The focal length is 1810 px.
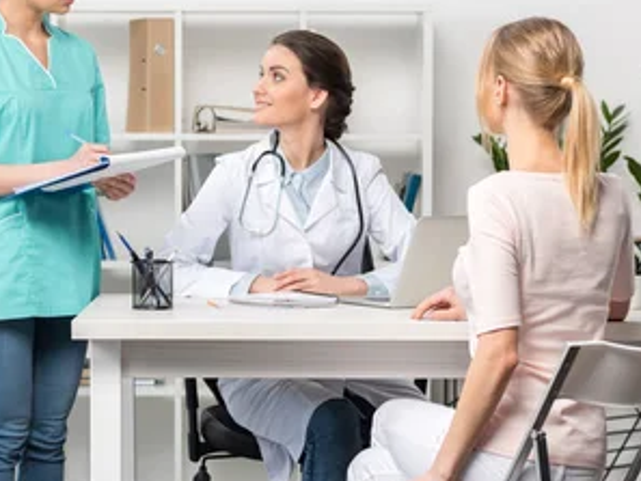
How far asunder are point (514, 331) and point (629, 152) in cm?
275

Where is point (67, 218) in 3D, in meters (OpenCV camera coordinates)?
(-0.57, -0.05, 4.08)

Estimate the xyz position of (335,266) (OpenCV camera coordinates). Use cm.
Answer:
(4, 6, 431)

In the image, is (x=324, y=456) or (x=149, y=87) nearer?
(x=324, y=456)

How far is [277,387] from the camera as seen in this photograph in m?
4.10

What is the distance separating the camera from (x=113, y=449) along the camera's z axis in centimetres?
360

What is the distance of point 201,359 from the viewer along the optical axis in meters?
3.62

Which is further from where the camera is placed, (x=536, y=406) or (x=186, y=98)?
(x=186, y=98)

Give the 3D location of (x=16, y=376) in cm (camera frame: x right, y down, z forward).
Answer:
(-67, 30, 402)

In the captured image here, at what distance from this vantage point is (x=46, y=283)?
401cm

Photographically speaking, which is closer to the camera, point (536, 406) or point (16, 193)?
point (536, 406)

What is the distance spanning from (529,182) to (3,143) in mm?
1335

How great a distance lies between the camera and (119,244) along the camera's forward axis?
5.82m

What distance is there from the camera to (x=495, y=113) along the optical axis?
133 inches

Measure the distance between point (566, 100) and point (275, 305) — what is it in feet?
2.77

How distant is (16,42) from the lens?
4059 millimetres

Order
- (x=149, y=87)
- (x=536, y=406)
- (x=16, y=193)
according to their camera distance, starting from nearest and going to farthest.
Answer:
1. (x=536, y=406)
2. (x=16, y=193)
3. (x=149, y=87)

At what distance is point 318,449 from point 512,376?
80cm

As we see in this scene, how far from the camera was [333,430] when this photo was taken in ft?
13.0

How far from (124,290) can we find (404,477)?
2.33 m

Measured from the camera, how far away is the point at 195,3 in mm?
5634

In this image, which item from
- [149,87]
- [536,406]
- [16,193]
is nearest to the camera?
[536,406]

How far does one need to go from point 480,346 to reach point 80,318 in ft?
2.78
